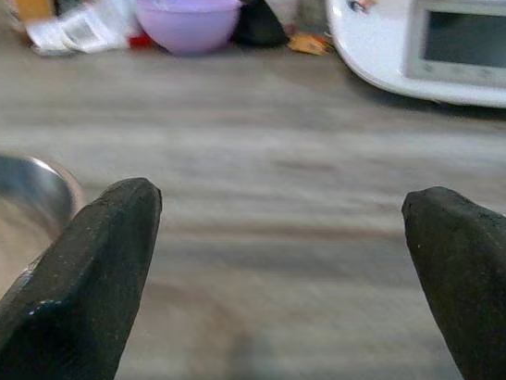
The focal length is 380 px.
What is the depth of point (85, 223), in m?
0.073
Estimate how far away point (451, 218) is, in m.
0.080
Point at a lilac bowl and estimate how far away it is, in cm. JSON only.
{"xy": [198, 29], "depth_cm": 47.1}
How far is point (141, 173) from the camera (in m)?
0.265
